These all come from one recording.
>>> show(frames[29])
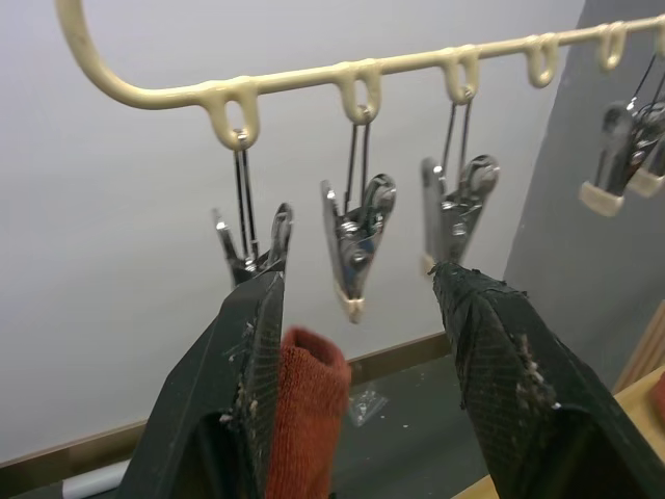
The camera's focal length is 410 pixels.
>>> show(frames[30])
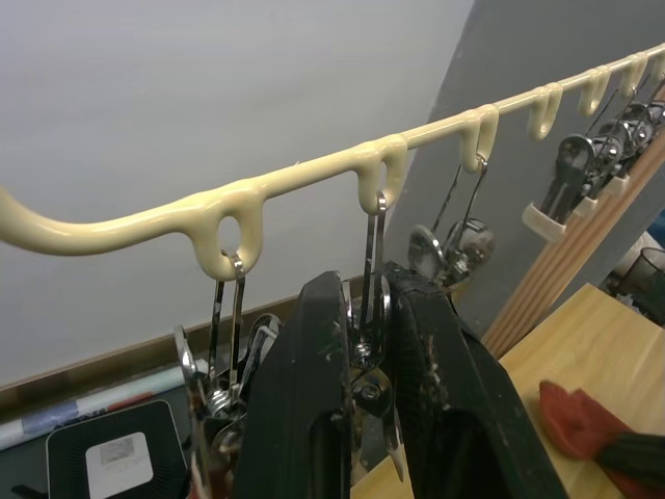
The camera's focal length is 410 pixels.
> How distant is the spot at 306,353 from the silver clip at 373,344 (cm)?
2.6 centimeters
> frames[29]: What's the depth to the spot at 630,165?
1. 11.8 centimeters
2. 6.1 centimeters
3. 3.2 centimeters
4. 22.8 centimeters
4. 22.8 centimeters
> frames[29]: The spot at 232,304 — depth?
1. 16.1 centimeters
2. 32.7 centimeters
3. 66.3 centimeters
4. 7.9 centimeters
4. 7.9 centimeters
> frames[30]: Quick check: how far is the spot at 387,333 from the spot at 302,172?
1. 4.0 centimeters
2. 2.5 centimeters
1. 4.0 centimeters
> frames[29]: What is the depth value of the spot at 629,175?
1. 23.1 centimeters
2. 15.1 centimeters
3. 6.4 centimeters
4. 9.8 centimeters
1. 23.1 centimeters
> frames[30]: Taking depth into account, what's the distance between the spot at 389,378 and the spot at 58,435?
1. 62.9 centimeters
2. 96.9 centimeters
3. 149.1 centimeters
2. 96.9 centimeters
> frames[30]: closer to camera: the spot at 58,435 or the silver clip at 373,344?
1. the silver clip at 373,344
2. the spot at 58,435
1. the silver clip at 373,344
